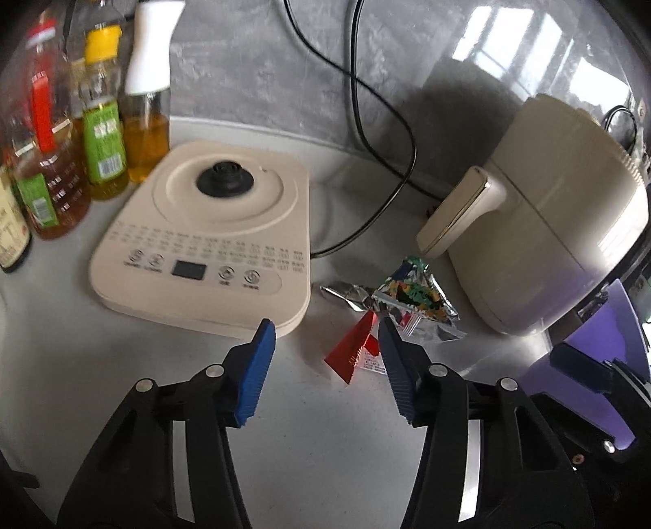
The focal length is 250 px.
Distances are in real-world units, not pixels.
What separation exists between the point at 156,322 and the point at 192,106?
0.846ft

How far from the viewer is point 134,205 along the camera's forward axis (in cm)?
16.7

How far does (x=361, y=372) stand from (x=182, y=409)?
0.14m

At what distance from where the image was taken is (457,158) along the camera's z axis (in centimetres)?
30.9

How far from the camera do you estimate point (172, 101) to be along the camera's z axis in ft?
0.73

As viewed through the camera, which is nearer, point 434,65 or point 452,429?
point 452,429

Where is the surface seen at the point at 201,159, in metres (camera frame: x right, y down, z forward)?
(-0.135, -0.112, 0.233)

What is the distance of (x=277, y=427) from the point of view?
130mm

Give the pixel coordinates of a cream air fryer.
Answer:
[545, 227]

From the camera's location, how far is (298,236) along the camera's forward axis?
20.3 cm

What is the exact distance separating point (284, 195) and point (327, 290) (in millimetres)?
101

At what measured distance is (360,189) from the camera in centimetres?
33.1

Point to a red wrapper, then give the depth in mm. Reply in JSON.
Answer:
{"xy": [352, 346], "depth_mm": 155}

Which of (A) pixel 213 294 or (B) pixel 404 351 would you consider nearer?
(B) pixel 404 351

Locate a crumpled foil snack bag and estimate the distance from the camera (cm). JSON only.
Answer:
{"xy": [411, 299], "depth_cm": 18.5}

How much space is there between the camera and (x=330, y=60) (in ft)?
0.69

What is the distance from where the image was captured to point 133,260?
13.9 cm

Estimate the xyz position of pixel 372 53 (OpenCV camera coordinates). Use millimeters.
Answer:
(54, -233, 204)

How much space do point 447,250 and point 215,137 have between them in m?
0.33
